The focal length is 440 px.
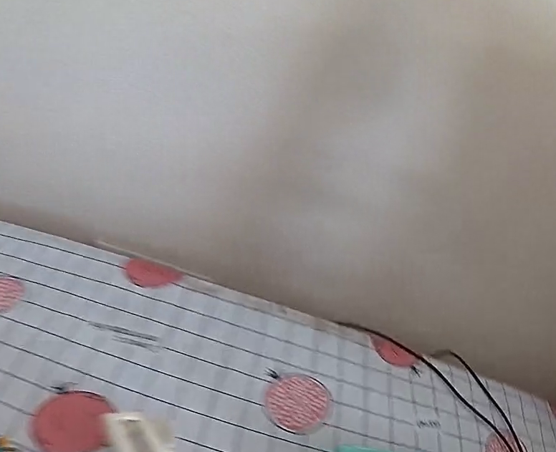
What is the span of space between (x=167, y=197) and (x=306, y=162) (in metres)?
0.173

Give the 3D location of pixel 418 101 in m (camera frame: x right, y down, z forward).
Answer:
(0.148, -0.135, 0.434)

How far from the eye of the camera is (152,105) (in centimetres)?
47.3

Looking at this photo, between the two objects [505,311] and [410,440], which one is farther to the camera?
[505,311]

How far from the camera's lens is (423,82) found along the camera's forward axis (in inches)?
16.69

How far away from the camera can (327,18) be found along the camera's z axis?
0.409 metres

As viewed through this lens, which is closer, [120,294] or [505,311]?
[120,294]

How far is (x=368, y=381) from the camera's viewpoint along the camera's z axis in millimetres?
428

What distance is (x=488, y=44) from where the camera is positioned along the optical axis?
0.392 meters

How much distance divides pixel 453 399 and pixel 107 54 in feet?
1.796

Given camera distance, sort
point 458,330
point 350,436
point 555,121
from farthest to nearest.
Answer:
1. point 458,330
2. point 555,121
3. point 350,436

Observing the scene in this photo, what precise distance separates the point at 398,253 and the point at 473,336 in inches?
6.60

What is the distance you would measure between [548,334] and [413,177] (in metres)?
0.306

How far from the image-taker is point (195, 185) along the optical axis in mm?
515

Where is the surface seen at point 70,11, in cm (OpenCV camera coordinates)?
(-21.9, -26.3, 42.6)

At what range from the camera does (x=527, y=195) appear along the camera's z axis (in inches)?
17.95

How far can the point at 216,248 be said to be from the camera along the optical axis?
1.796 ft

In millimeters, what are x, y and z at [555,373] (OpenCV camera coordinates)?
(433, 189, 548)

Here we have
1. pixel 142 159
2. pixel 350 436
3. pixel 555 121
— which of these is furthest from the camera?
pixel 142 159

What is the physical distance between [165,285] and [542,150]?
0.451 meters

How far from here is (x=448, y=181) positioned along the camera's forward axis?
46.9cm

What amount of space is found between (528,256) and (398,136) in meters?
0.223

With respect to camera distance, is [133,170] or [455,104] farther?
[133,170]
